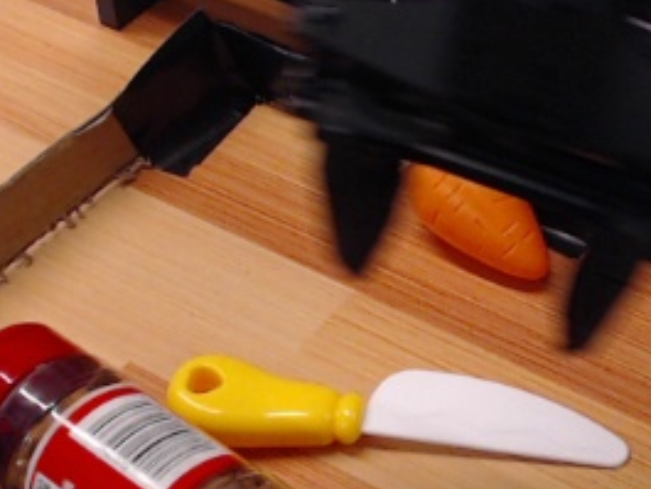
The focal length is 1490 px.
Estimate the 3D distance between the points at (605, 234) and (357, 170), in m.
0.057
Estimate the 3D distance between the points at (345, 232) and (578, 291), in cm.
5.7
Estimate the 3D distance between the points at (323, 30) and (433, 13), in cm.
2.5
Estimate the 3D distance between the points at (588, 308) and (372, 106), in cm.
6.7
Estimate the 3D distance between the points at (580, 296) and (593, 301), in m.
0.003
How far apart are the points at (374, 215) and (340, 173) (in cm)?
1.9
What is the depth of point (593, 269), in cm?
33.2
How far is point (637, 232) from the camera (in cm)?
31.9
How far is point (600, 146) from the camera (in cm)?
31.0
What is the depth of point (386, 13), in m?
0.324
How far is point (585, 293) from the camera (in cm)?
34.0
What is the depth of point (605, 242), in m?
0.324
